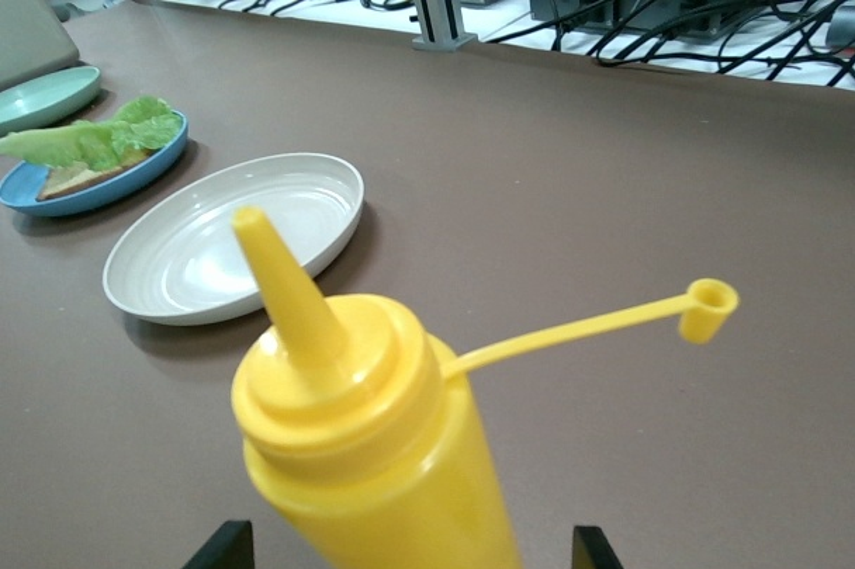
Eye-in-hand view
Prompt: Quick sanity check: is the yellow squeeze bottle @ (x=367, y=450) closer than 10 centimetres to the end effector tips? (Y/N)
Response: Y.

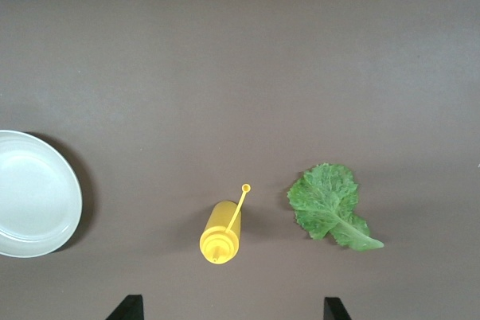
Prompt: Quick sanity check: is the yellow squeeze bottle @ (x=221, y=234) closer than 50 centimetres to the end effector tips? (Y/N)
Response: Y.

